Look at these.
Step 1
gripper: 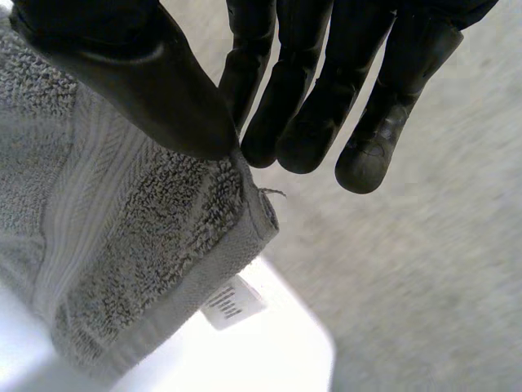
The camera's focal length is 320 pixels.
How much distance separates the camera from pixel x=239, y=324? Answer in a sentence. The depth is 22.2 inches.
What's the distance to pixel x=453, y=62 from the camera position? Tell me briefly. 23.0 inches from the camera.
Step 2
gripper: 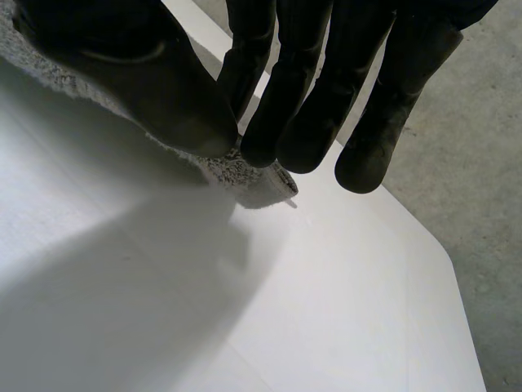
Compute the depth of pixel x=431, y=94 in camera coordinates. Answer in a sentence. That's 22.5 inches.
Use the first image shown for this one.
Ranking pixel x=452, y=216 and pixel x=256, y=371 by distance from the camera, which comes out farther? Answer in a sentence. Pixel x=452, y=216 is further away.
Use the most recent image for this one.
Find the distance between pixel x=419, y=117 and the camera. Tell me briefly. Somewhere near 23.2 inches.
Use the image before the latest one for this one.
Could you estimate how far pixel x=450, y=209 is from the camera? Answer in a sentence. Pixel x=450, y=209 sits about 24.9 inches away.
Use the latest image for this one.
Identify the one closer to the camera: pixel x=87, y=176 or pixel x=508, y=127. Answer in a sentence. Pixel x=87, y=176 is nearer the lens.
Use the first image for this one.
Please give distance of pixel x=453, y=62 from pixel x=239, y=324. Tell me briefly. About 24.0 inches, straight-line.
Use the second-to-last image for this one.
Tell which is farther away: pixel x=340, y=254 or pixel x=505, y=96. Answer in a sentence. Pixel x=340, y=254 is deeper.
